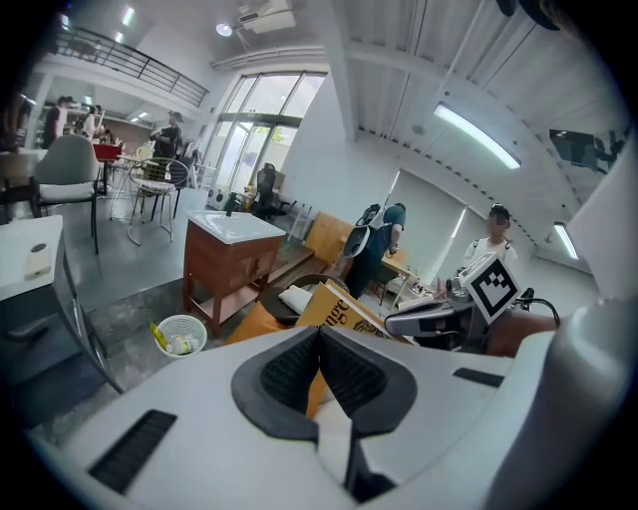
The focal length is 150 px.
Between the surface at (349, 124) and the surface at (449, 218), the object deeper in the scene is the surface at (449, 218).
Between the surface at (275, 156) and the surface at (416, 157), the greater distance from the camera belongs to the surface at (275, 156).
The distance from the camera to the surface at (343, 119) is 2.01 meters.
